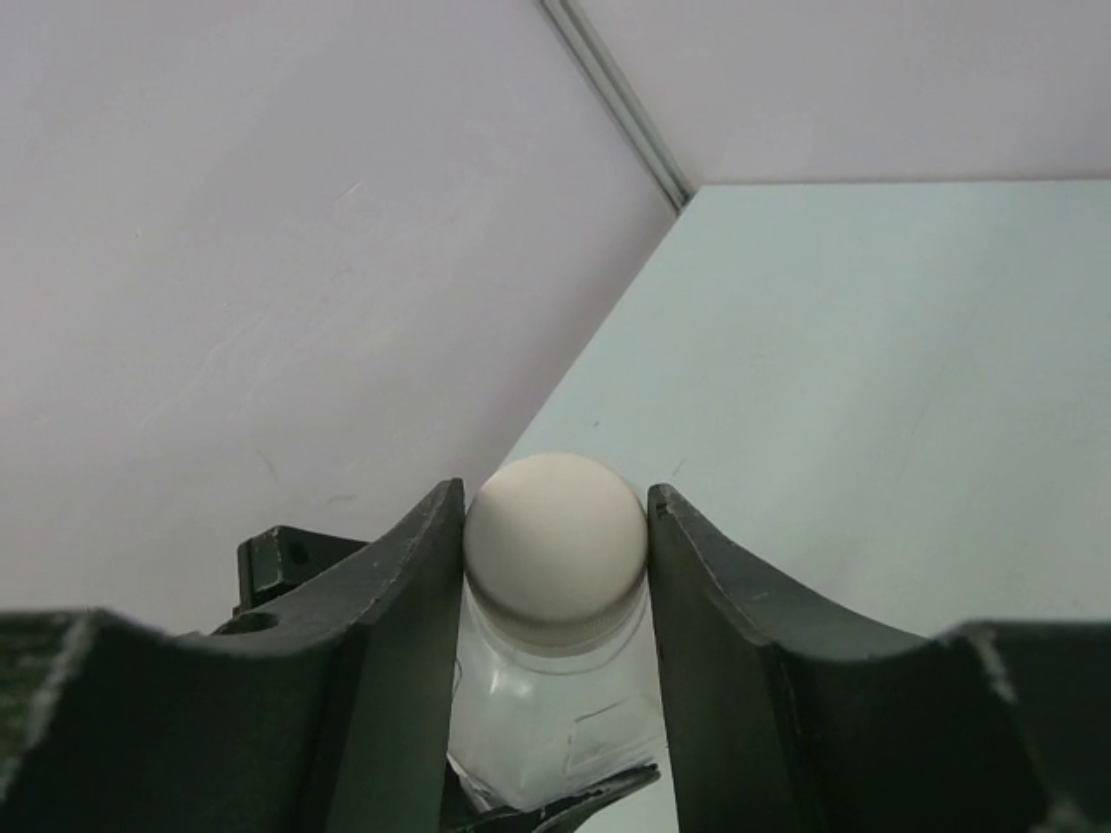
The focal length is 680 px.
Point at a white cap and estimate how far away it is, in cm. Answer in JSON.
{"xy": [558, 528], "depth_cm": 13.9}
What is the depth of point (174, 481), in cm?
69.3
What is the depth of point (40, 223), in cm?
57.8
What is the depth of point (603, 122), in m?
0.89
